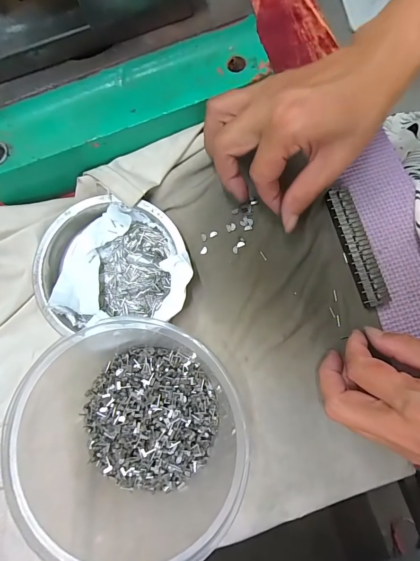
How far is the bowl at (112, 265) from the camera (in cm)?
25.9
